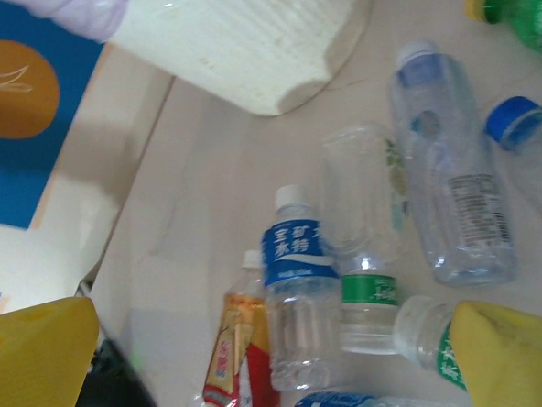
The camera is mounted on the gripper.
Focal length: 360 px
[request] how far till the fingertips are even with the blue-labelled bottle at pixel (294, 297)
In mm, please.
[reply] 129mm.
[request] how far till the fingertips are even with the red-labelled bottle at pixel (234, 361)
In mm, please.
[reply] 124mm.
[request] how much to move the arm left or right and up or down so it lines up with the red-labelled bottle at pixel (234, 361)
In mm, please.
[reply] Left: 30mm, then down: 181mm.
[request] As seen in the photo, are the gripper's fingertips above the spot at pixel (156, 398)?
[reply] Yes.
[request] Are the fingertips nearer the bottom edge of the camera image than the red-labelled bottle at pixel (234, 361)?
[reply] No.
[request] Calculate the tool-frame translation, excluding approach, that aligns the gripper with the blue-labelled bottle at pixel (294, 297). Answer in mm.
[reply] Right: 16mm, then down: 118mm.
